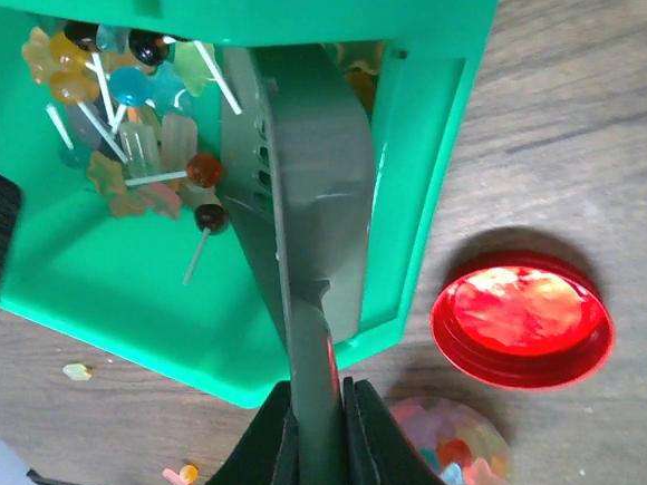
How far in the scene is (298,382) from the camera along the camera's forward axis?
79 millimetres

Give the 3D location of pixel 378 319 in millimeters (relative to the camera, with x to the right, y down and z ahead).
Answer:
(18, 26, 145)

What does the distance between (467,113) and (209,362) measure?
116 mm

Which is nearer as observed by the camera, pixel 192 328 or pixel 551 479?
pixel 192 328

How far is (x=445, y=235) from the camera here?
0.17 meters

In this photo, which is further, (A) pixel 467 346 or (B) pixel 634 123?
(A) pixel 467 346

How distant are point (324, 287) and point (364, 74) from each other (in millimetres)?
70

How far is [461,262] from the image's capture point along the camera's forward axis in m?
0.17

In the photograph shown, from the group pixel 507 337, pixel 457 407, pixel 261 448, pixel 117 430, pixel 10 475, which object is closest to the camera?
pixel 261 448

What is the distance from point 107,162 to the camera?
0.19 m

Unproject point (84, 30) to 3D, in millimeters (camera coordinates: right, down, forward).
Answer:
(-84, -75, 151)

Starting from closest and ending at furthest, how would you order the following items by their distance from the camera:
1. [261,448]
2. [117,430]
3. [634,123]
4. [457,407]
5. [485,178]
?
[261,448] → [634,123] → [485,178] → [457,407] → [117,430]

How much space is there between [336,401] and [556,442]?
0.19 meters

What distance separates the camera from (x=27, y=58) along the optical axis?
16.5 cm

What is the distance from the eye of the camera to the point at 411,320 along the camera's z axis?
201mm

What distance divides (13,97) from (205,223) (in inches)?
3.46

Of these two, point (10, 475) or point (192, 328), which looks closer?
point (192, 328)

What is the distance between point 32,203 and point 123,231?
0.04 m

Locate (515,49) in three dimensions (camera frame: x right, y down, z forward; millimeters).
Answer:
(56, -56, 128)

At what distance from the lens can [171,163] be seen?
0.606ft

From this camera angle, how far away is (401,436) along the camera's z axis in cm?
6.8

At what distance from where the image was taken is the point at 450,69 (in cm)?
10.4

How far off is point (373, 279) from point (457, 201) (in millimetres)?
51
